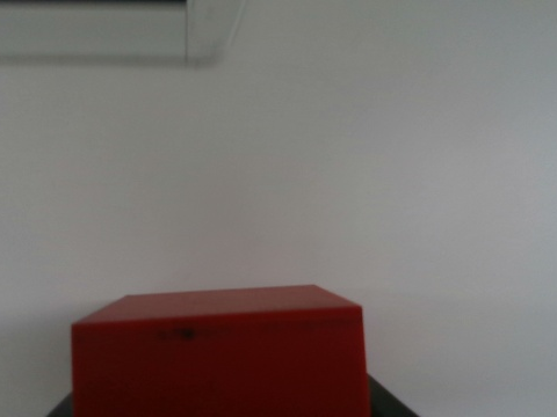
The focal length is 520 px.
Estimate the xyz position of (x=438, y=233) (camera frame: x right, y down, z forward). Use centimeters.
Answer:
(4.6, 0.7, 15.4)

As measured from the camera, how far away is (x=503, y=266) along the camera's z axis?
0.15 metres

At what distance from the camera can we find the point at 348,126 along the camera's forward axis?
0.15 meters

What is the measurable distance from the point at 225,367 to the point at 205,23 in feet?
0.33

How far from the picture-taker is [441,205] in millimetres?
153

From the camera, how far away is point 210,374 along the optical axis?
0.334ft

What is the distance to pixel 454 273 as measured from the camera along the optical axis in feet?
0.51

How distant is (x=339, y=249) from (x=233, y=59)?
0.06m

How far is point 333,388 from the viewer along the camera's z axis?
106 mm

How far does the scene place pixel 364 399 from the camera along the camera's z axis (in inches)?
4.18

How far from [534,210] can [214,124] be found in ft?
0.31

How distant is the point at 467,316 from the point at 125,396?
3.94 inches

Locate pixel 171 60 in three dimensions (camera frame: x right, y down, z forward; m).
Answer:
(-0.031, -0.043, 0.153)

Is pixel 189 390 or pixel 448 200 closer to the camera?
pixel 189 390

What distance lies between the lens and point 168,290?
0.506 feet

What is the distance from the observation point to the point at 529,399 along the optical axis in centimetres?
15.4

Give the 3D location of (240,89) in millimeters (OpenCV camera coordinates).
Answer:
(-11, -35, 153)

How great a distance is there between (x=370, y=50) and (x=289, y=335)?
0.09 metres

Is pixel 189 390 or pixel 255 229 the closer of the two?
pixel 189 390

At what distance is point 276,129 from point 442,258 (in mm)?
61

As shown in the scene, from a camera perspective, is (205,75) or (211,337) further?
(205,75)
